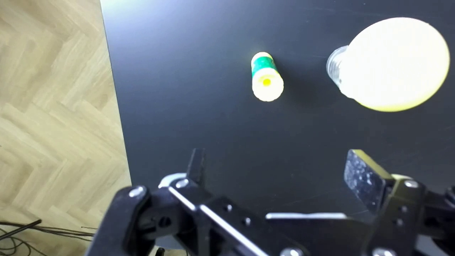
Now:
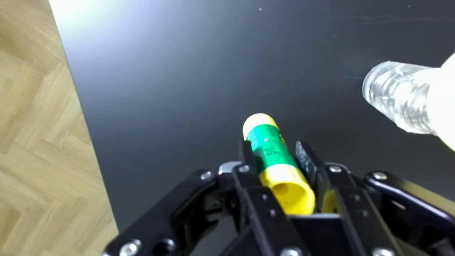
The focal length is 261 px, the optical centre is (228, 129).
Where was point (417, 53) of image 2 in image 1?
hidden
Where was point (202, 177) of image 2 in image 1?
on the gripper
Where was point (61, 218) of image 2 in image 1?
[69, 176]
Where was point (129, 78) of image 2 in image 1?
[148, 42]
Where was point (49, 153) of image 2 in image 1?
[63, 115]
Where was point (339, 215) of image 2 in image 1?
on the gripper
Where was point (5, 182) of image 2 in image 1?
[21, 138]
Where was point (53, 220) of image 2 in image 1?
[62, 178]
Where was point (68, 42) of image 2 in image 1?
[105, 9]
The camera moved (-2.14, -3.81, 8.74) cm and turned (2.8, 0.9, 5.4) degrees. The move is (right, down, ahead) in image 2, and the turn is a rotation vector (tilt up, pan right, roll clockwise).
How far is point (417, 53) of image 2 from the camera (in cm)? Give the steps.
Match in image 1: hidden, so can't triangulate
Depth by eye ≈ 26.5 cm
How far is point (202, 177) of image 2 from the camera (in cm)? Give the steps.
Match in image 1: it moves with the camera, so can't triangulate
Depth by eye ≈ 11.7 cm
